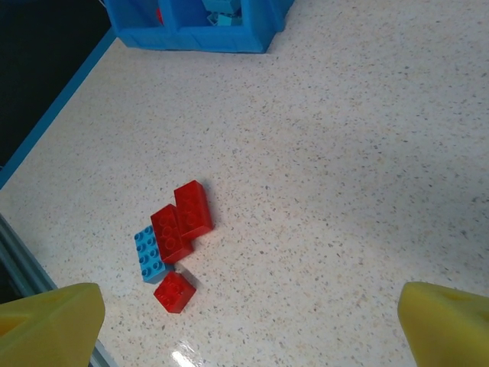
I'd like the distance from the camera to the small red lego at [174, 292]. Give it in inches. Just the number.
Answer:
12.3
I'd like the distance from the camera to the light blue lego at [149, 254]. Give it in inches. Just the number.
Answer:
13.6
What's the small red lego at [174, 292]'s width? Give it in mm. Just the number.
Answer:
36
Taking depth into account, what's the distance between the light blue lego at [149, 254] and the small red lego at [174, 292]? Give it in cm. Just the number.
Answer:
5.9
